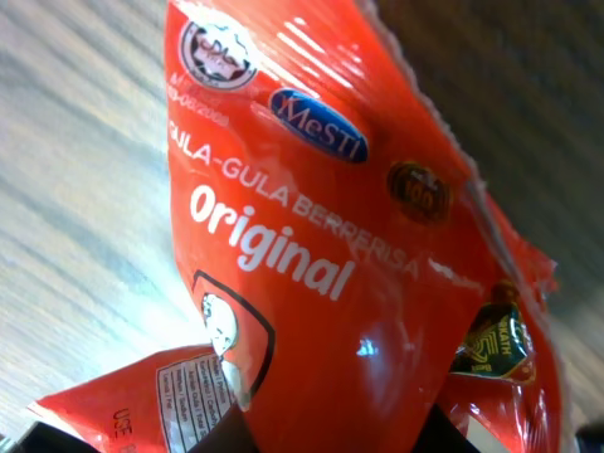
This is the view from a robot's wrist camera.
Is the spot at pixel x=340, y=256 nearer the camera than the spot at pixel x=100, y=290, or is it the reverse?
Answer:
spot at pixel x=340, y=256
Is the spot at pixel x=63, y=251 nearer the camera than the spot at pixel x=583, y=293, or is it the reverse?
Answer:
spot at pixel x=583, y=293
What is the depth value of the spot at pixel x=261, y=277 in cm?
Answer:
6.8
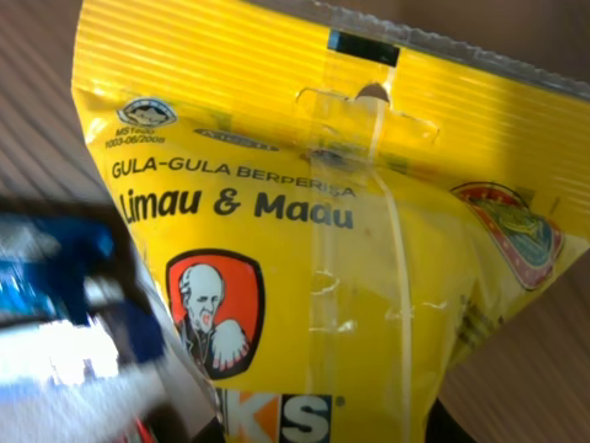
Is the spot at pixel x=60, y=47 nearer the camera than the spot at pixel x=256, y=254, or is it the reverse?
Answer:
spot at pixel x=256, y=254
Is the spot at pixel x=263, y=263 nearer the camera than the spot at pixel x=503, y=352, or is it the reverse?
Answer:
spot at pixel x=263, y=263
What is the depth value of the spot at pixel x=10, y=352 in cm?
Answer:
20.8
